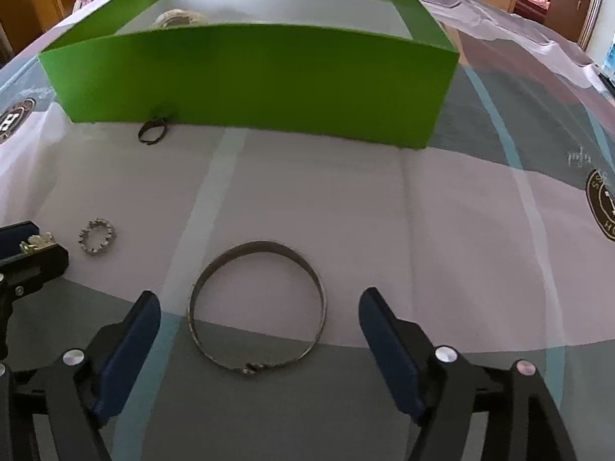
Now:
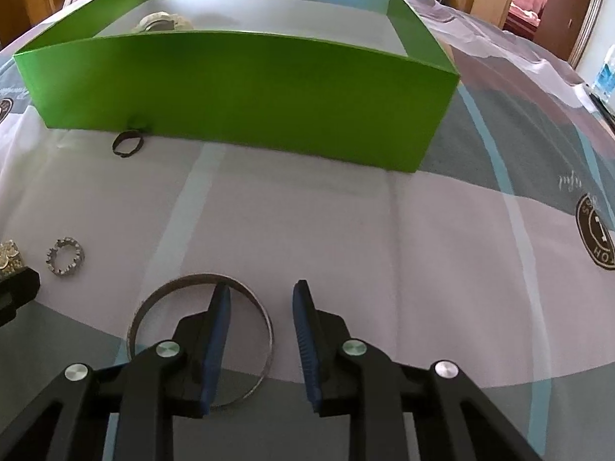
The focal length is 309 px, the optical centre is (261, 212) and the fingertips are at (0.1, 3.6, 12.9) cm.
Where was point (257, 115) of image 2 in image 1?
[274, 100]
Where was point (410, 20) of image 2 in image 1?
[414, 7]
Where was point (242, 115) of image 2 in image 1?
[260, 100]
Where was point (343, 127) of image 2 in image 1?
[355, 108]
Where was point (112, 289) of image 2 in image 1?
[144, 264]
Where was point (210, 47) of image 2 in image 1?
[226, 39]
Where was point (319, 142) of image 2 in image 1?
[334, 124]
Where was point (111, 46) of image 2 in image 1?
[131, 42]
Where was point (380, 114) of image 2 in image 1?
[389, 94]
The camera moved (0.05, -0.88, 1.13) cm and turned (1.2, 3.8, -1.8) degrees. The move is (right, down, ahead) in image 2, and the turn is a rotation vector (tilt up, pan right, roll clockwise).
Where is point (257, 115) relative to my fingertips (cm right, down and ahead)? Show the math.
In image 1: (274, 100)
Lens distortion: small
Without the rotation = (274, 100) rotated by (-1.2, -3.8, 1.8) degrees = (257, 108)
Disparity in y = 108 - 115 = -7 px, too small to triangulate
Depth ≈ 16.2 cm
Right of the camera ≈ -0.2 cm
Down from the camera ≈ -5.3 cm
Offset = (right, down, depth) - fingertips = (-0.2, -5.3, 16.2) - (0.1, 3.6, 12.9) = (-0.3, -8.9, 3.3) cm
If I closed now, would that point be between the fingertips? no
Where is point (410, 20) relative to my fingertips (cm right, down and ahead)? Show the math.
In image 1: (414, 7)
Lens distortion: too large to triangulate
Depth ≈ 18.3 cm
Right of the camera ≈ 11.4 cm
Down from the camera ≈ -14.8 cm
Offset = (right, down, depth) - fingertips = (11.4, -14.8, 18.3) - (0.1, 3.6, 12.9) = (11.3, -18.4, 5.4) cm
If I closed now, would that point be between the fingertips? no
